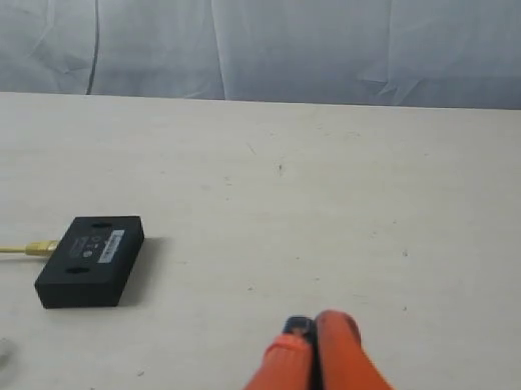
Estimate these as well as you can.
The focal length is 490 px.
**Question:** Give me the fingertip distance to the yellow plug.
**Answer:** Something like 34.9 centimeters.

